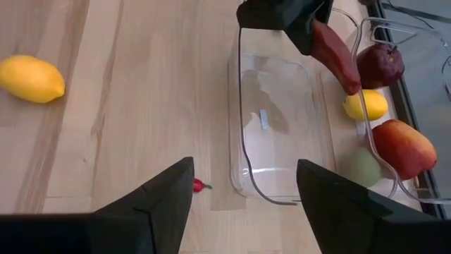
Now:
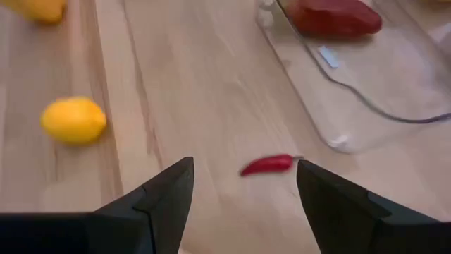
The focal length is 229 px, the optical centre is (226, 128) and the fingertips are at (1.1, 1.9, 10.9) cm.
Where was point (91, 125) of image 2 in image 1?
[48, 93]
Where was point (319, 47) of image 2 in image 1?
[261, 109]
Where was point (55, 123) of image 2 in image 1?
[12, 78]
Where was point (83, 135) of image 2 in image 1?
[36, 98]
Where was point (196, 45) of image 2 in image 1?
[171, 61]
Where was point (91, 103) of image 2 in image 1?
[56, 72]
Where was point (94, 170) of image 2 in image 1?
[32, 128]
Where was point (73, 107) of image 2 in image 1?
[38, 71]
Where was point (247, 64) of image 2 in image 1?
[204, 97]
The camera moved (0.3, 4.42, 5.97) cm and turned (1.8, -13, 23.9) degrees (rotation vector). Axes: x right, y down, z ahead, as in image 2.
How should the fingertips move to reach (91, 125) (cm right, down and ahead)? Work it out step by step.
In image 1: (48, 93)
Lens distortion: small
Without the rotation = (48, 93) rotated by (-1.8, 13, -23.9) degrees = (121, 160)
Shift in y = 160 - 125 = 35 px
Pixels from centre = 160 - 128 = 32 px
Depth = (focal length × move down - pixels from centre × move ahead) / shift = (229 × 4.42 - 32 × 5.97) / 35 = (1012.18 - 191.04) / 35 = 821.14 / 35 = 23.5 cm
Right of the camera ≈ -14.1 cm
Down from the camera ≈ -0.3 cm
From the fingertips = (right, down, depth) - fingertips = (-14.1, -0.3, 23.5) - (1.1, 1.9, 10.9) = (-15.2, -2.2, 12.6) cm
Between the fingers? no
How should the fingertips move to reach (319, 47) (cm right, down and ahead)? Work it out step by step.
In image 1: (261, 109)
Lens distortion: small
Without the rotation = (261, 109) rotated by (-1.8, 13, -23.9) degrees = (305, 91)
Shift in y = 91 - 47 = 44 px
Pixels from centre = 91 - 128 = -37 px
Depth = (focal length × move down - pixels from centre × move ahead) / shift = (229 × 4.42 - (-37) × 5.97) / 44 = (1012.18 - (-220.89)) / 44 = 1233.07 / 44 = 28.0 cm
Right of the camera = (x - centre x) × depth / focal length = (319 - 226) × 28.0 / 229 = 11.4 cm
Down from the camera = (y - centre y) × depth / focal length = (47 - 128) × 28.0 / 229 = -9.9 cm
From the fingertips = (right, down, depth) - fingertips = (11.4, -9.9, 28.0) - (1.1, 1.9, 10.9) = (10.3, -11.8, 17.1) cm
Between the fingers? no
